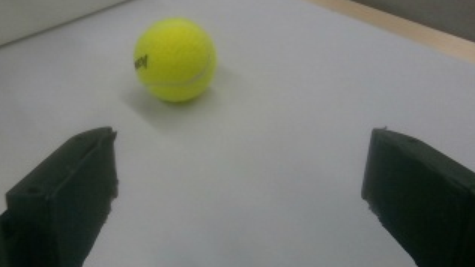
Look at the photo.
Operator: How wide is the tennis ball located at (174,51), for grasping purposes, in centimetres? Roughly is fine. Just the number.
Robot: 6
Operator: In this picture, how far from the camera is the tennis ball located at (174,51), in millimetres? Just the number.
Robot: 238
